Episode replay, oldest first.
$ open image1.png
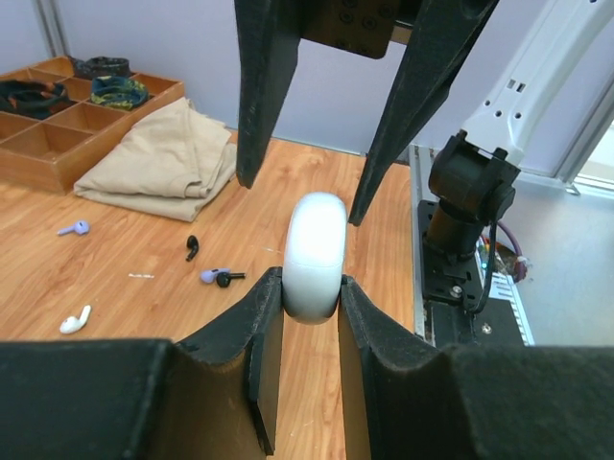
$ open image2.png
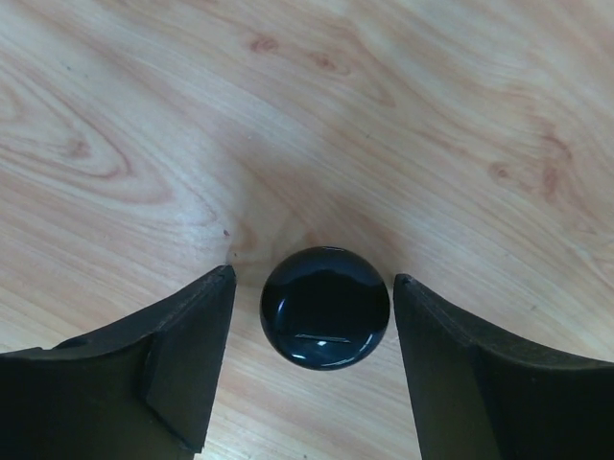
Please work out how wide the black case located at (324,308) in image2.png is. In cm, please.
4.8 centimeters
